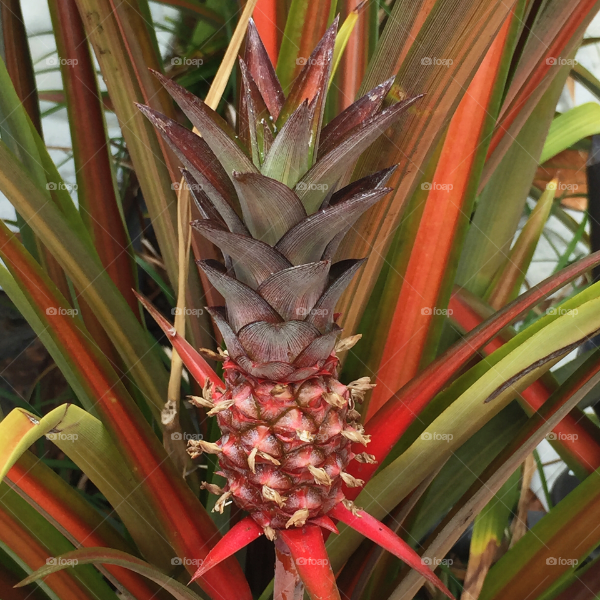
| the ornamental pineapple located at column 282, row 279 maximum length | 17.6 cm |
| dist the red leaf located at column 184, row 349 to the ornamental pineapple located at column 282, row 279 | 7.1 cm |
